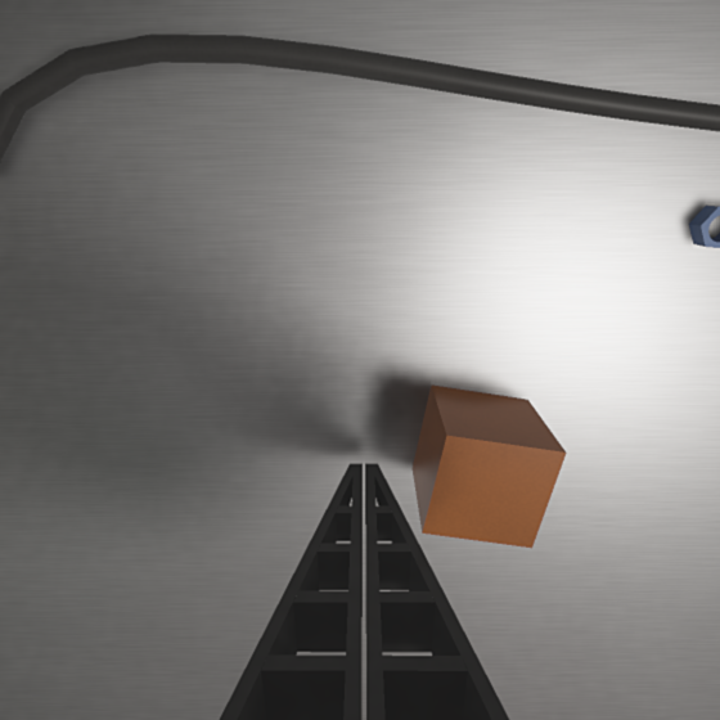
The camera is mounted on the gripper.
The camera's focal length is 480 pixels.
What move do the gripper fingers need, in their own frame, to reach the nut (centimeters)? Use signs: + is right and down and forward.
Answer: [8.2, -6.8, 0.5]
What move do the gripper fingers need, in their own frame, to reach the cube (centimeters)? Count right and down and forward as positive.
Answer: [2.9, -1.5, -1.9]
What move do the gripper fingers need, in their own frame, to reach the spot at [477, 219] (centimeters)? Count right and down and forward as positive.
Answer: [2.9, -6.9, 1.1]
